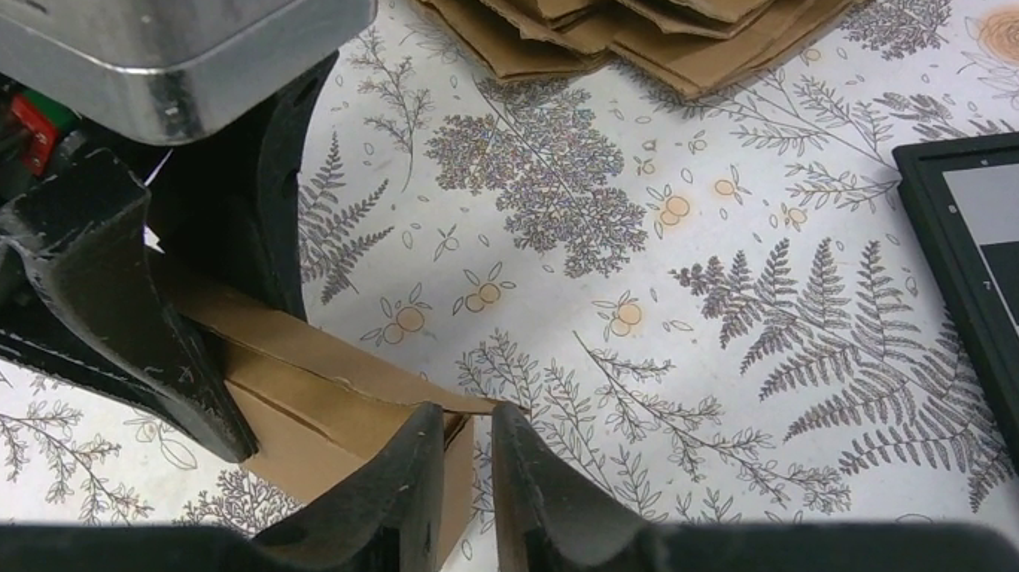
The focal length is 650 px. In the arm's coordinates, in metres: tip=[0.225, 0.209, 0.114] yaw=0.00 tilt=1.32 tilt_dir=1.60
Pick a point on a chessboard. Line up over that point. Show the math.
Chessboard: pixel (995, 191)
Where the gripper would land: (499, 506)
Offset right in the image ≈ 0.206 m
Offset up in the image ≈ 0.117 m
Image right, in the arm's axes = (cos(yaw), sin(yaw)) = (cos(0.00), sin(0.00)) = (1.000, 0.000)
Image up, in the arm's axes = (-sin(yaw), cos(yaw)) = (0.000, 1.000)
Move = offset right · image right + offset up · image up = 0.206 · (1.000, 0.000) + 0.117 · (0.000, 1.000) = (0.206, 0.117) m
Goal = tip + move = (0.225, 0.209) + (0.206, 0.117) = (0.431, 0.326) m
Length of the move = √(0.206² + 0.117²) = 0.237 m
Lined up to begin with (within 0.02 m)? 0.237 ≥ 0.02, so no
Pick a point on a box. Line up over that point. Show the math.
Box: pixel (329, 399)
Where the gripper would land: (499, 506)
Offset right in the image ≈ -0.036 m
Offset up in the image ≈ 0.008 m
Image right, in the arm's axes = (cos(yaw), sin(yaw)) = (cos(0.00), sin(0.00)) = (1.000, 0.000)
Image up, in the arm's axes = (-sin(yaw), cos(yaw)) = (0.000, 1.000)
Move = offset right · image right + offset up · image up = -0.036 · (1.000, 0.000) + 0.008 · (0.000, 1.000) = (-0.036, 0.008) m
Goal = tip + move = (0.225, 0.209) + (-0.036, 0.008) = (0.189, 0.217) m
Length of the move = √((-0.036)² + 0.008²) = 0.037 m
Lined up to begin with (within 0.02 m)? 0.037 ≥ 0.02, so no
